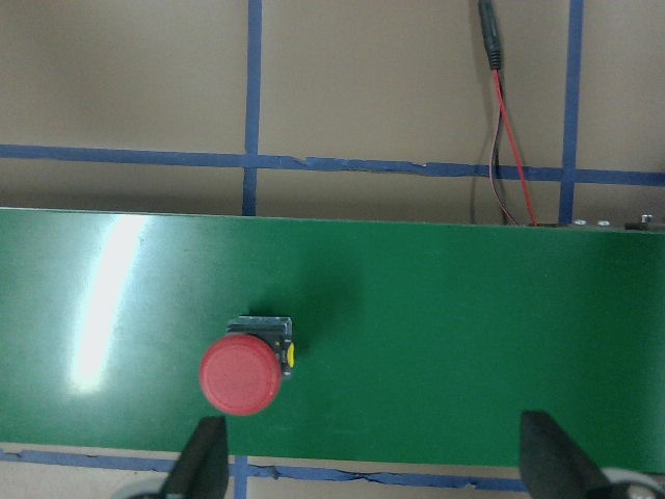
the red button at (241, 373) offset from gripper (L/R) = left by 5.9 cm
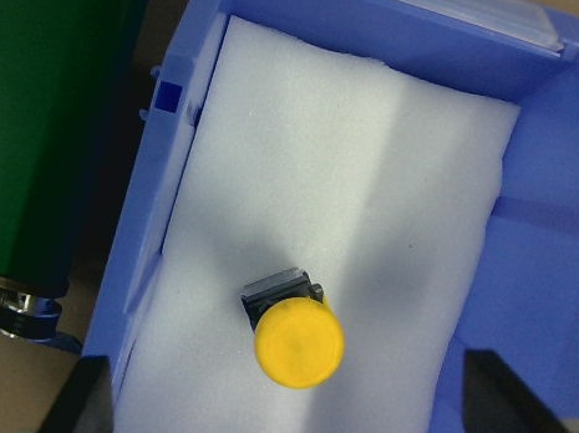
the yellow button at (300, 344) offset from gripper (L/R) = right by 1.5 cm
